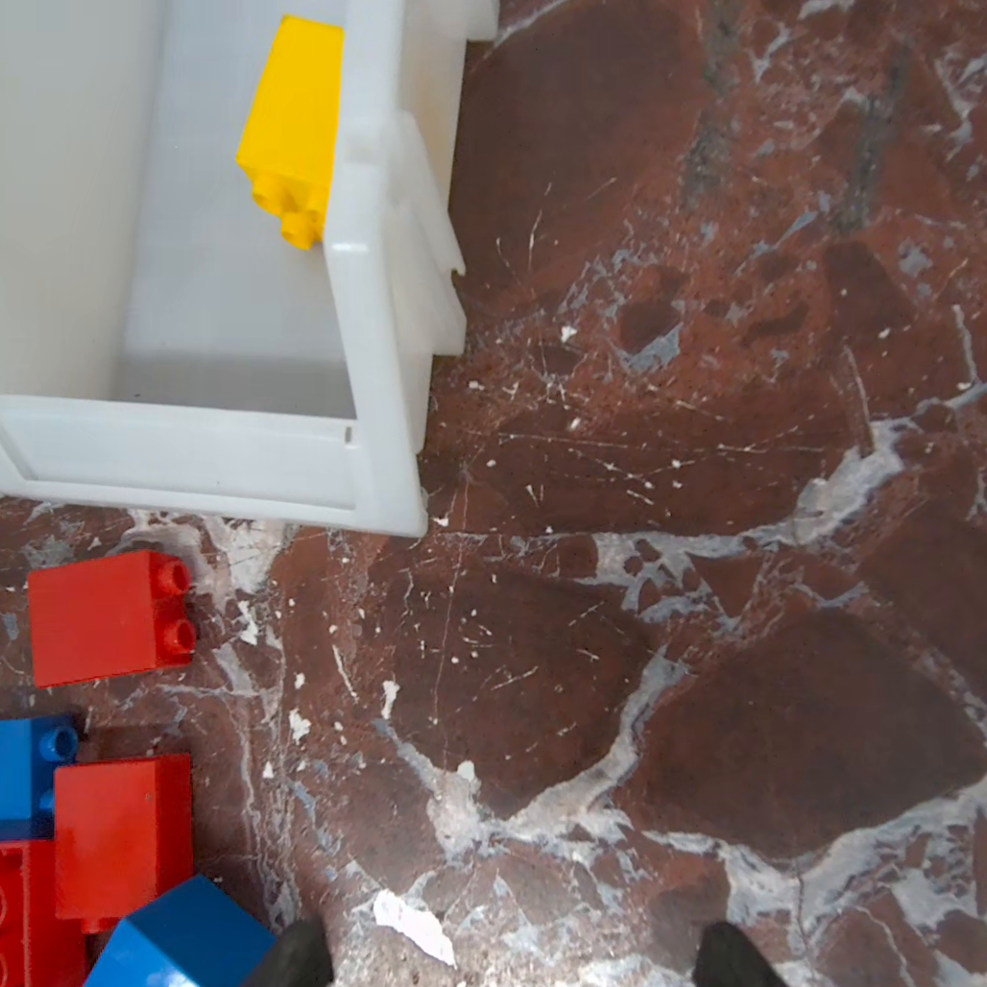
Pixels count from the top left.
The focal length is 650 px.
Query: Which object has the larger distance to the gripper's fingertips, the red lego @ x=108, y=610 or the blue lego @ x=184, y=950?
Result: red lego
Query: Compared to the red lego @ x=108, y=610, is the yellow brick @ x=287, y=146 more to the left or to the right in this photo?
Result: right
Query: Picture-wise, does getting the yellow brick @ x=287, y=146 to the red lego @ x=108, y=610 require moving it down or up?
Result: down
